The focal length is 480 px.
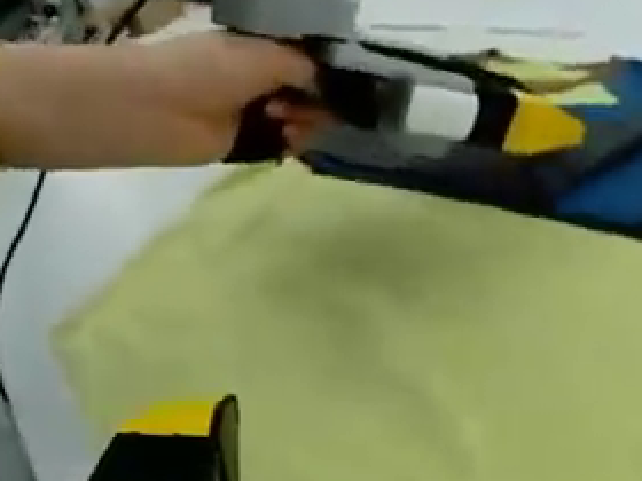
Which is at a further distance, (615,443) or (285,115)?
(285,115)

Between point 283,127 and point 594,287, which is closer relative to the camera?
point 594,287

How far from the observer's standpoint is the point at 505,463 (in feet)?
0.51

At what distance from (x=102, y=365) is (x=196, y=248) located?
0.11 metres

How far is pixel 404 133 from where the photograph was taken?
0.20 meters

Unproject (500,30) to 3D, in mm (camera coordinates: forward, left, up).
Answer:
(462, -184, 227)

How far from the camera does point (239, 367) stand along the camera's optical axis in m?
0.24

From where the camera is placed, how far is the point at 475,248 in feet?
0.79

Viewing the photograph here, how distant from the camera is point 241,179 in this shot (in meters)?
0.38

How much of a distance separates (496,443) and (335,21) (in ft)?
0.57

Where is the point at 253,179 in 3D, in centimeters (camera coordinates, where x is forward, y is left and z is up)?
(37.7, 5.4, 4.5)

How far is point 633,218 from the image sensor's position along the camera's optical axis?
20.3 cm

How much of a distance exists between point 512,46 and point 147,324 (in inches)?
15.71

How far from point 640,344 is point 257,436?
0.17 metres

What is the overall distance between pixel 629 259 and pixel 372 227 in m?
0.14

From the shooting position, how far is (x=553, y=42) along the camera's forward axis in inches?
15.78

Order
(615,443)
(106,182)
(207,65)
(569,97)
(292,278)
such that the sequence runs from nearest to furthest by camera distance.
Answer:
(615,443), (207,65), (292,278), (569,97), (106,182)

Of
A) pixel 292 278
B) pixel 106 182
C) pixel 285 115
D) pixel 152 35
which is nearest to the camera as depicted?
pixel 285 115

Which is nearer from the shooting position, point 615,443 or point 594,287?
point 615,443

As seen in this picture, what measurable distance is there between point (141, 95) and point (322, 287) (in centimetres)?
13.5

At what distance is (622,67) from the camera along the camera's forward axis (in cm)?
31.1

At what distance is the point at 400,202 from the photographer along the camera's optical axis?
0.29 metres

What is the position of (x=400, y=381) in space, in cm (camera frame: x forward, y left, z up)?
(20.2, -3.1, -6.1)
